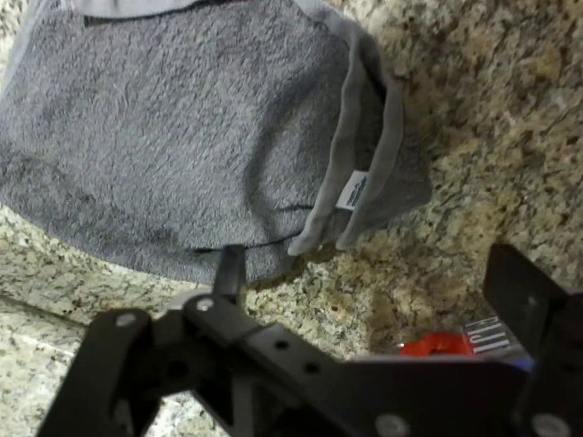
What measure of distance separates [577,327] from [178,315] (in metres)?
0.097

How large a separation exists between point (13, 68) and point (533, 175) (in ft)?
1.451

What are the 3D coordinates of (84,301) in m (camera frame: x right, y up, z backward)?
(-0.200, -0.080, -0.426)

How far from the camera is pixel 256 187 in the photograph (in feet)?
1.138

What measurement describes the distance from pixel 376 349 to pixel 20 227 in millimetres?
388

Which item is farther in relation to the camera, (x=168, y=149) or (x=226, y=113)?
(x=168, y=149)

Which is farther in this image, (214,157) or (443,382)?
(214,157)

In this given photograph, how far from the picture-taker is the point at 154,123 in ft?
1.145

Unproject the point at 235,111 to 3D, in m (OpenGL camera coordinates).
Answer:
(-0.041, 0.079, -0.328)

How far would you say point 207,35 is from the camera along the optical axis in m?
0.325

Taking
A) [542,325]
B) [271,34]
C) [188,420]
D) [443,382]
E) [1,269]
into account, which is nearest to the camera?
[443,382]

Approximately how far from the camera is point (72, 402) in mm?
82

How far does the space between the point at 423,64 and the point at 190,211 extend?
0.711ft

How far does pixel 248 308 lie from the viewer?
0.455 m

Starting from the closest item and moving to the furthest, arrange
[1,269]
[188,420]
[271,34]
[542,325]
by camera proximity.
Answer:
[542,325] < [271,34] < [188,420] < [1,269]

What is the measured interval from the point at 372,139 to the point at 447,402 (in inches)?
9.38

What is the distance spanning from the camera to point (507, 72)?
0.329 metres

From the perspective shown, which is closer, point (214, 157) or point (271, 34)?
point (271, 34)

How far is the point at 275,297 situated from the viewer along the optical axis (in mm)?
443

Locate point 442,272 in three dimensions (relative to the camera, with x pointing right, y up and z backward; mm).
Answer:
(136, -49, -403)

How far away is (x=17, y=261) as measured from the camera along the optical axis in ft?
1.469

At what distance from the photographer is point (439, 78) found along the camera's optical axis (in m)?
0.337

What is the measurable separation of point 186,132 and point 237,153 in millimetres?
45
